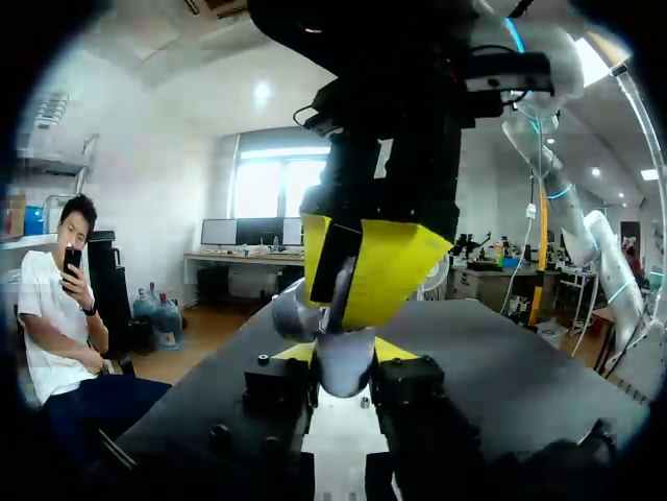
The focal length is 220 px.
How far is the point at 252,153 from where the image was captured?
2.860 meters

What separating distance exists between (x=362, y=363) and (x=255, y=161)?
11.100 feet

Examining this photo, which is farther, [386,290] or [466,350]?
[466,350]

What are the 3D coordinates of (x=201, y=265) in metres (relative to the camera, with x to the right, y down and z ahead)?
(-1.939, 0.142, 2.555)

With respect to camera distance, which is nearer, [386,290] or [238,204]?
[386,290]

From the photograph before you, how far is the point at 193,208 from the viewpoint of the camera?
7.711 feet

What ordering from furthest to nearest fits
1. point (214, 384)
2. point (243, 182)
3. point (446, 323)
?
point (243, 182), point (446, 323), point (214, 384)

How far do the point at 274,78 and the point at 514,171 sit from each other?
331.2cm

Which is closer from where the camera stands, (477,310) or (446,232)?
(446,232)

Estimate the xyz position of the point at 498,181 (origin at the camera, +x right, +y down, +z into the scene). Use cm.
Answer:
(219.8, -104.9, 241.0)

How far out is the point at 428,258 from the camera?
6.5 cm

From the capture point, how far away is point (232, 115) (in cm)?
214.9

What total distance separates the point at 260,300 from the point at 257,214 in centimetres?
119.9

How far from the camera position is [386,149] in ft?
8.973

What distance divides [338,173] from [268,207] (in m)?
3.076

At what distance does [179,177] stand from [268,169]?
4.233 feet

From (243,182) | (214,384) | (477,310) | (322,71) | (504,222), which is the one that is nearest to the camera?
(214,384)

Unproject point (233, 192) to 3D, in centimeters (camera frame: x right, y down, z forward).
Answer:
(-162.5, -93.0, 288.2)

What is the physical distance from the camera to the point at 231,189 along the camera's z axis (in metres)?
2.819

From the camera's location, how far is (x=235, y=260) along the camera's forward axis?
2.077 metres

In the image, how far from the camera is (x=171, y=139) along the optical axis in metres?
1.719

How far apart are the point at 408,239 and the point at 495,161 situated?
3.464 metres

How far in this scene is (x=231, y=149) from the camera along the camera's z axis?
2761 mm
